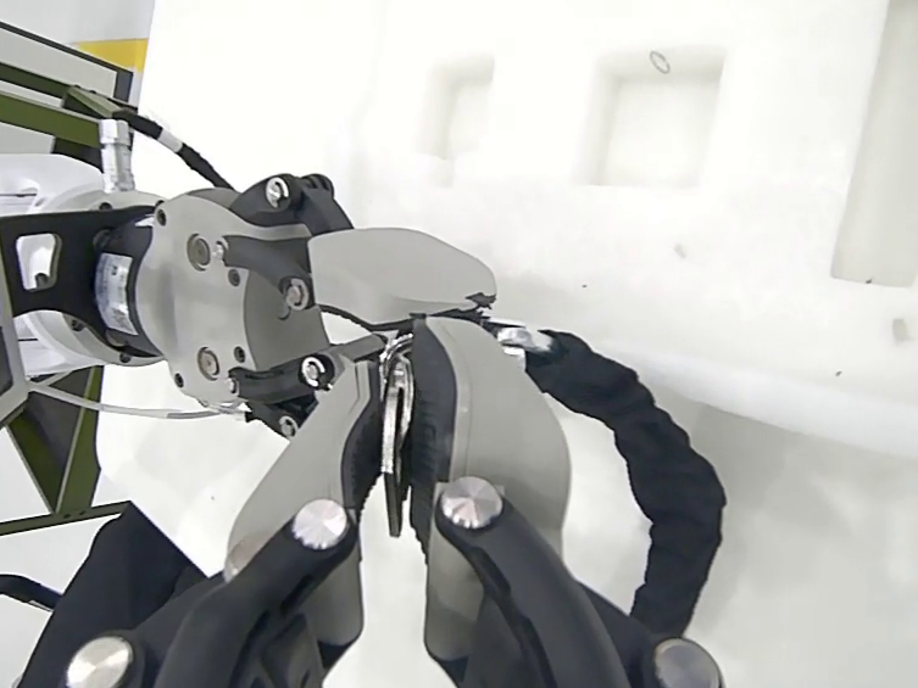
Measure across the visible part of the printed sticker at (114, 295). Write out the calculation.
Real size ≈ 2.9 cm
Edges: (111, 253), (118, 332)
Apparent size = sqrt((118 - 111)^2 + (332 - 253)^2) = 79 px
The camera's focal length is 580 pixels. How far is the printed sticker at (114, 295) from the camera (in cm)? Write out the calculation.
Depth = focal length * real size / apparent size = 580 * 2.9 / 79 = 21.3 cm
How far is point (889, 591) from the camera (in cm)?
20.1
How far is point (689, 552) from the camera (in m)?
0.23
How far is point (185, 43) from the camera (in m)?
0.44
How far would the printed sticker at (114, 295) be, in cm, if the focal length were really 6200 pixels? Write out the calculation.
Depth = focal length * real size / apparent size = 6200 * 2.9 / 79 = 227.6 cm
